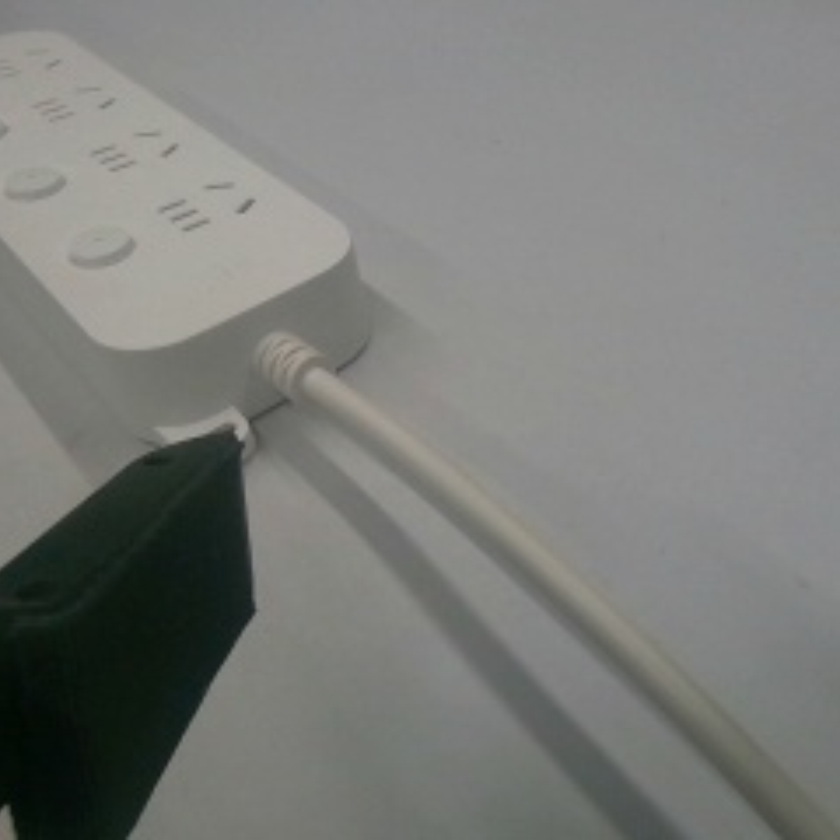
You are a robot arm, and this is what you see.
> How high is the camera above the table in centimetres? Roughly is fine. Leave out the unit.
14
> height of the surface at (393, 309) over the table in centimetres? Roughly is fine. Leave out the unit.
0
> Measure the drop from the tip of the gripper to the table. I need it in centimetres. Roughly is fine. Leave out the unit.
6
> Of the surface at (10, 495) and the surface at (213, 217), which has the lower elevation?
surface at (10, 495)
